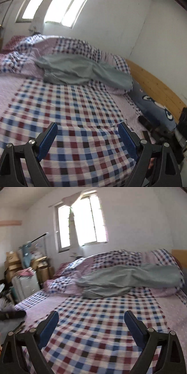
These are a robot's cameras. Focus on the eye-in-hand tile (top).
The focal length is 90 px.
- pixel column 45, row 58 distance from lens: 0.605 m
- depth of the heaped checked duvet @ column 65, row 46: 0.773 m
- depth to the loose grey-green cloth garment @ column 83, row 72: 0.783 m
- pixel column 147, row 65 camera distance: 1.183 m
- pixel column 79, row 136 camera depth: 0.310 m
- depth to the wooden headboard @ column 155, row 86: 1.003 m
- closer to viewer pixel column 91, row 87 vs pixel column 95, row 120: pixel column 95, row 120
